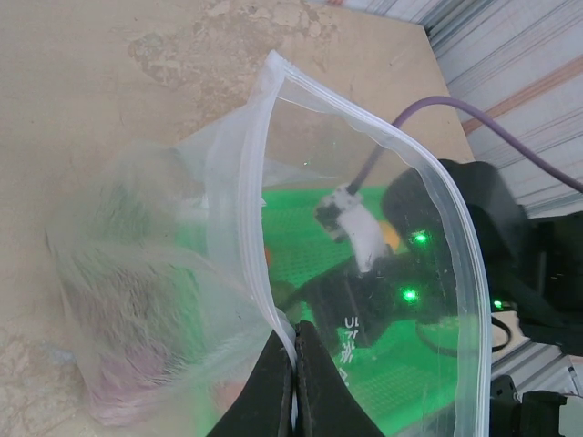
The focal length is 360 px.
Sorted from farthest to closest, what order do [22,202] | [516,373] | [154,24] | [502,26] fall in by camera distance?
[502,26], [516,373], [154,24], [22,202]

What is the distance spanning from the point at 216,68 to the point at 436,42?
23.93 inches

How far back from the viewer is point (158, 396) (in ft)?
1.126

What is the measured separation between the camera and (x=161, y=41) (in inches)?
18.71

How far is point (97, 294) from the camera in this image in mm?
345

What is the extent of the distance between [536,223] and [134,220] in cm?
36.5

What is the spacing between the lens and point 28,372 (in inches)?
12.34

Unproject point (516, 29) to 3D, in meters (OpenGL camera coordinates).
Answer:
(0.466, 0.381, -0.717)

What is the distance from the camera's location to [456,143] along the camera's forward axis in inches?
29.15

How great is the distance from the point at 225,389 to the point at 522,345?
0.586m

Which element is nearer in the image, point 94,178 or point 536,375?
point 94,178

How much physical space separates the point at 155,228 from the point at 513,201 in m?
0.332

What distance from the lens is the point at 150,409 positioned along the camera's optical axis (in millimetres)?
342

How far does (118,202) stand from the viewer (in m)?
0.384

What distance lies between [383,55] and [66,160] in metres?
0.602

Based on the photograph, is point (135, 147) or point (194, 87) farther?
point (194, 87)

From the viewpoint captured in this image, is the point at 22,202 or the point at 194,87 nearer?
the point at 22,202

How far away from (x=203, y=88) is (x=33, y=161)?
0.225m

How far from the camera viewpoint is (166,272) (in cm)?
36.8

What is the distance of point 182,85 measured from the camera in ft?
1.545

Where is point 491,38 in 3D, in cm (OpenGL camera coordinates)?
(43.9, 38.3, -75.7)

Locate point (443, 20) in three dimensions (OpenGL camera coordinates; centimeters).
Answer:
(36.3, 45.7, -82.1)

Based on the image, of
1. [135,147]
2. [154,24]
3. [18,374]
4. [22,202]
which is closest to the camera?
[18,374]
